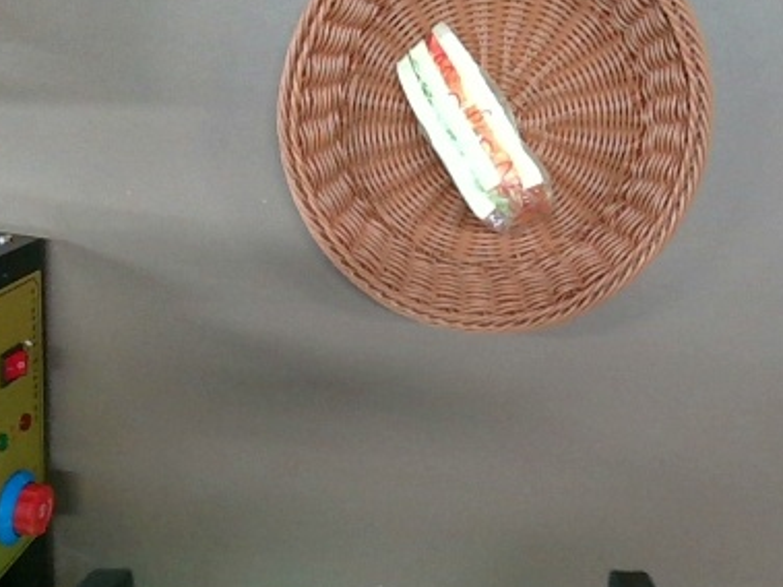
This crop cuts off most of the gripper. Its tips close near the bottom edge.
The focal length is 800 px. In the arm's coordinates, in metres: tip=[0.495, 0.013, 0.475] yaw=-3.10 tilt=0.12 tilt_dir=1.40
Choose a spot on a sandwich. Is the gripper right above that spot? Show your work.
Sandwich: pixel (467, 127)
Going straight down, the gripper lands at: (432, 226)
Gap right in the image ≈ 0.026 m
Gap up in the image ≈ 0.076 m
Image right, in the arm's axes = (cos(yaw), sin(yaw)) = (cos(-3.10), sin(-3.10)) = (-0.999, -0.042)
Image up, in the arm's axes = (-sin(yaw), cos(yaw)) = (0.042, -0.999)
Move = gap right * image right + gap up * image up = 0.026 * (-0.999, -0.042) + 0.076 * (0.042, -0.999) = (-0.023, -0.077) m
Target = tip + move = (0.495, 0.013) + (-0.023, -0.077) = (0.472, -0.064) m
Distance to move = sqrt((-0.023)^2 + (-0.077)^2) = 0.080 m
Lined up (within 0.02 m)? 0.080 >= 0.02, so no
